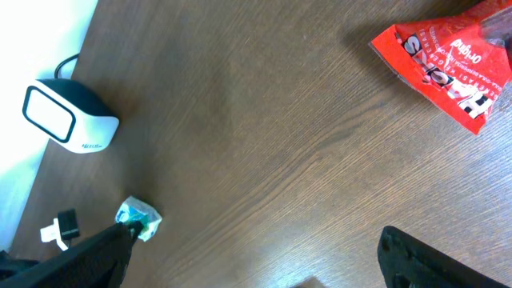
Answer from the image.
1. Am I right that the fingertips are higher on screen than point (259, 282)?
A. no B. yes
B.
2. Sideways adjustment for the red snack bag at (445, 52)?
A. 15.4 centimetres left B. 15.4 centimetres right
B.
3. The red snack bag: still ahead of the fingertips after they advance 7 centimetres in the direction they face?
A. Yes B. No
A.
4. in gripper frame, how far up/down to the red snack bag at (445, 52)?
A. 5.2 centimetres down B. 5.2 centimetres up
B.
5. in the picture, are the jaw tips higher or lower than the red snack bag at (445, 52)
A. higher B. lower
B.
